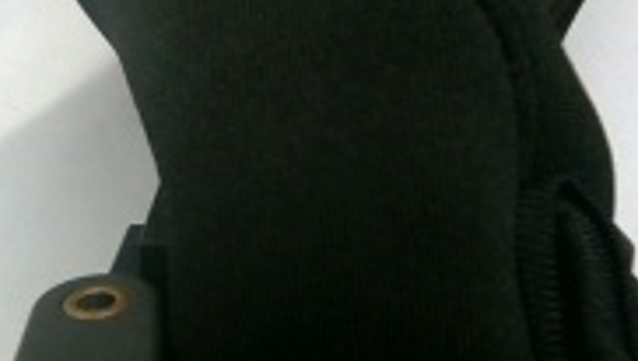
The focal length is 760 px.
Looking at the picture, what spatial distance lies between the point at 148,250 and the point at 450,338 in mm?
37

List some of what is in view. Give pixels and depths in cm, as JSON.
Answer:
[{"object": "black glove", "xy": [352, 138], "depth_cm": 7.3}]

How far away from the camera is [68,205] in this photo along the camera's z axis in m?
0.17

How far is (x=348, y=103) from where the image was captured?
7.3 centimetres

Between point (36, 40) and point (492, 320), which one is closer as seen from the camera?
point (492, 320)

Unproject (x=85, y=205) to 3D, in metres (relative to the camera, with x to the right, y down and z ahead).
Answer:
(-0.053, 0.006, 0.171)

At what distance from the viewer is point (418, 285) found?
72 mm

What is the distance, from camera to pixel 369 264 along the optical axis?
72 millimetres

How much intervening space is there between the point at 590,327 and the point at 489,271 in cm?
1.3

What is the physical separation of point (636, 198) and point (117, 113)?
12.5cm

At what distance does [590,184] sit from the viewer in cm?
8.8

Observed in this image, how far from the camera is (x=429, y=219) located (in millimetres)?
72

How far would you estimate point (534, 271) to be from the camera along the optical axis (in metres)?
0.08

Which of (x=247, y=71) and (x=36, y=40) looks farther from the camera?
(x=36, y=40)

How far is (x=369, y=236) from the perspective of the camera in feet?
0.24

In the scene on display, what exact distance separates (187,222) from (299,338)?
1.6 cm

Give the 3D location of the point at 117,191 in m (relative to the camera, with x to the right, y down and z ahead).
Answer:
(-0.046, 0.002, 0.173)
